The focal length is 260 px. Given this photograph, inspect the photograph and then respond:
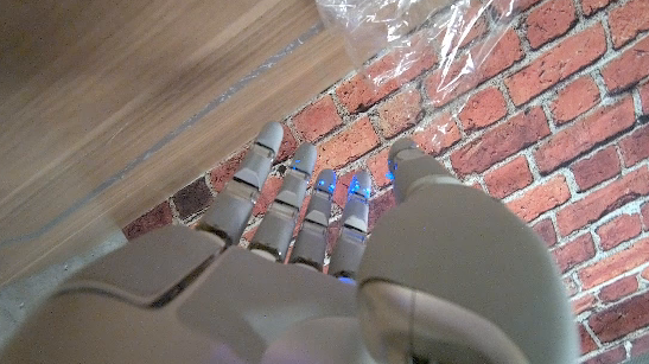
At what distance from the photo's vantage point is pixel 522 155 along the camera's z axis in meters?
0.50

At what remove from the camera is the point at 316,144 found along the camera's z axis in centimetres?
51.8

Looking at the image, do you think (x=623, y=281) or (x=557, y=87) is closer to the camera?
(x=557, y=87)

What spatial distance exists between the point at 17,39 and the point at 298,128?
0.42 metres

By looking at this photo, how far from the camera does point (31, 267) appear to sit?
409 mm

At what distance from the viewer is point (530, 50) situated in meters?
0.48

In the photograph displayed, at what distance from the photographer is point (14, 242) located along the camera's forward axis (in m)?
0.28

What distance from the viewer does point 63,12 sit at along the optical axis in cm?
10.7

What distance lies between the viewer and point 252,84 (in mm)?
280

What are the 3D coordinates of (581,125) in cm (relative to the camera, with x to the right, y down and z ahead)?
(48.2, -9.7, 49.5)

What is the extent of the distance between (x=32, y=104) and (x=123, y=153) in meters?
0.12

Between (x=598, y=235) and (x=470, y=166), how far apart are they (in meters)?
0.31

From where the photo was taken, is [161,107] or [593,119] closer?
[161,107]

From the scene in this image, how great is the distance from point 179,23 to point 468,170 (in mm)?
511

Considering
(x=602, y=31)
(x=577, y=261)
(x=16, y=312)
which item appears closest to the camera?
(x=16, y=312)

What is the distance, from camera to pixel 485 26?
1.583 ft

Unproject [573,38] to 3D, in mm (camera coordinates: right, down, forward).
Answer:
(441, -233, 478)

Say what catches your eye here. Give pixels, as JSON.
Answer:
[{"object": "wrap", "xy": [419, 21]}]
